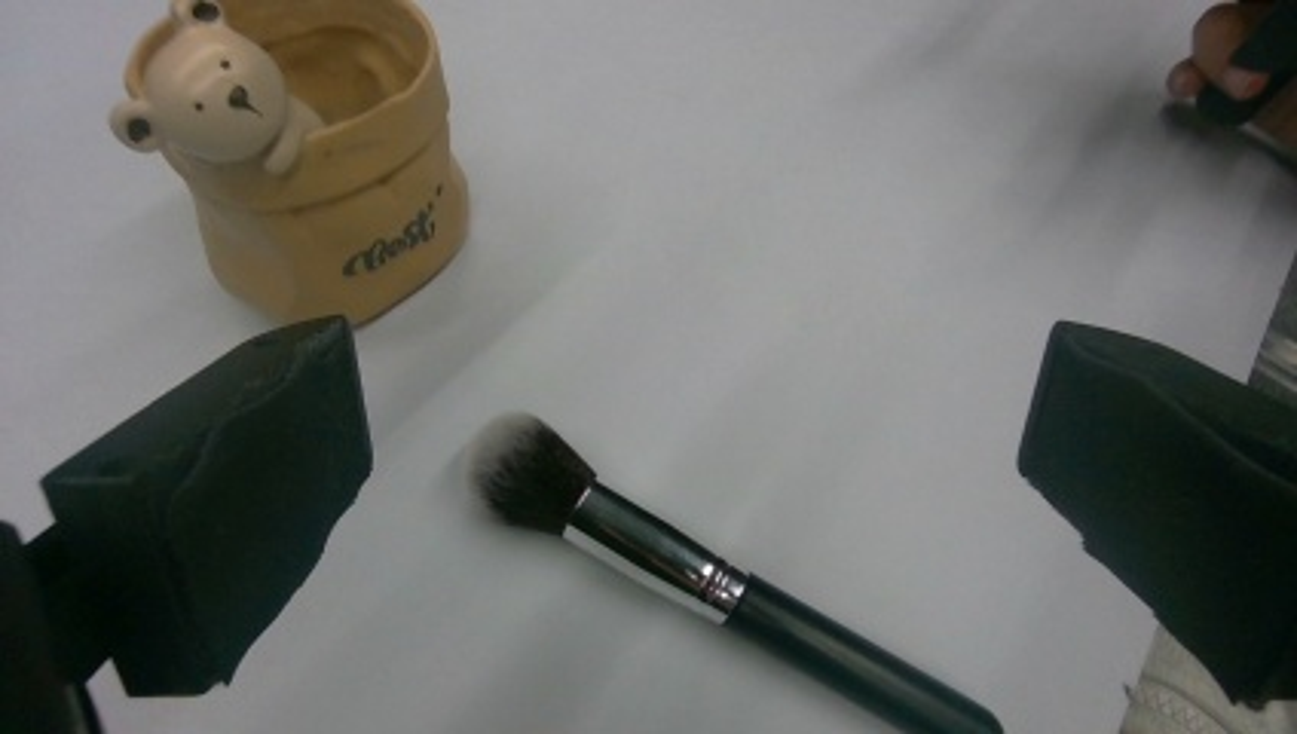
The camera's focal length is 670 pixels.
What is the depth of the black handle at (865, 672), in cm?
17.9
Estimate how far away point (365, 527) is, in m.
0.191
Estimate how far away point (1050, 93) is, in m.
0.328
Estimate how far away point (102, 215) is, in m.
0.232
